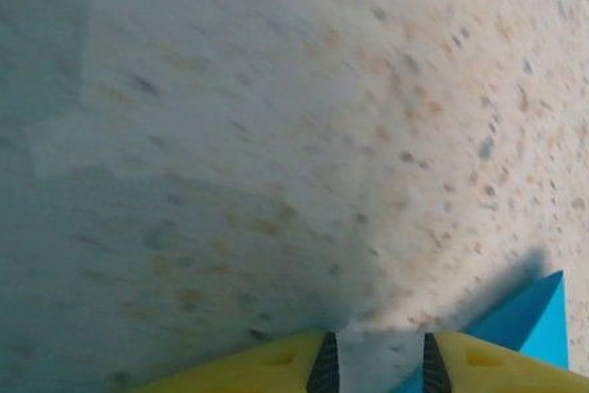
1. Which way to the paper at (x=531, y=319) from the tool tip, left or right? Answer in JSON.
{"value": "right"}
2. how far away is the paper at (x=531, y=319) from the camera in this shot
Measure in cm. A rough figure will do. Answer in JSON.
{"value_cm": 12}
